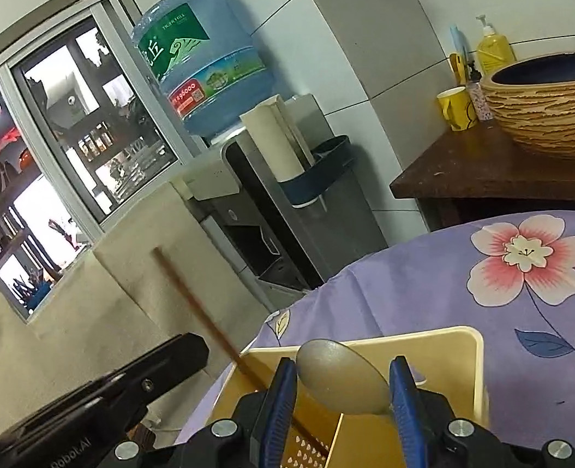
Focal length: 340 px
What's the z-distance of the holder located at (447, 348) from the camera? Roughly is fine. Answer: 13 cm
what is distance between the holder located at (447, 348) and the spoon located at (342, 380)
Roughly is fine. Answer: 5 cm
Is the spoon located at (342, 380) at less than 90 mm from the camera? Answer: no
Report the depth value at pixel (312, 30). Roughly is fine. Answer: 65 cm
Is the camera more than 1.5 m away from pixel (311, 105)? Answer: no
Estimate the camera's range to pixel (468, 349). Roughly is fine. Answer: 12 cm
